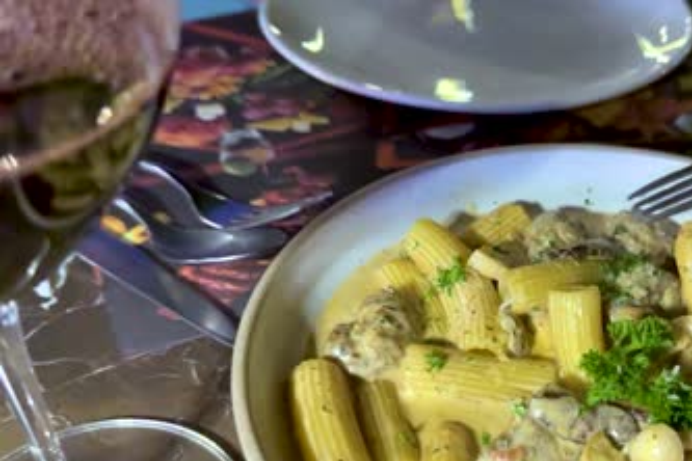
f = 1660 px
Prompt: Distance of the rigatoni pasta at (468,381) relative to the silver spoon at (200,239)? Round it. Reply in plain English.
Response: The real-world distance between the silver spoon at (200,239) and the rigatoni pasta at (468,381) is approximately 13 cm.

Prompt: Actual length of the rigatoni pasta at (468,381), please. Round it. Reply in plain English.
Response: The estimate for the length of the rigatoni pasta at (468,381) is 5 cm.

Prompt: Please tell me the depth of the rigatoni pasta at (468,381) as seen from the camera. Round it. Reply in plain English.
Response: The depth of the rigatoni pasta at (468,381) is 55 cm.

